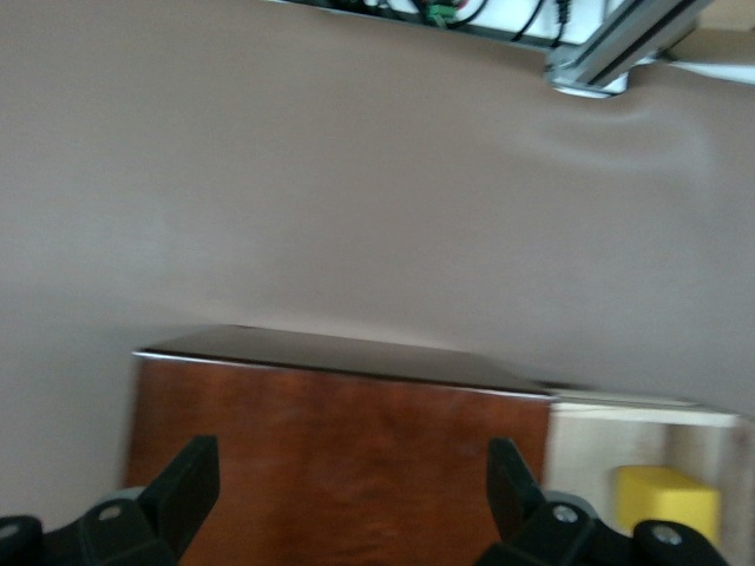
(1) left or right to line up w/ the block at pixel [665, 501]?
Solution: right
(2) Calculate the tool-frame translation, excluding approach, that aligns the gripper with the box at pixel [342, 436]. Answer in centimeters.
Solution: 1.3 to the left, 3.7 down
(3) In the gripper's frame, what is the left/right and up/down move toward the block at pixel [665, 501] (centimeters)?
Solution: 23.2 to the right, 12.1 down
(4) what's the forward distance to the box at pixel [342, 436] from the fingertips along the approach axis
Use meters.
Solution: 0.108
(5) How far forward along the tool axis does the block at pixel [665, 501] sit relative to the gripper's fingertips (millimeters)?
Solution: 180
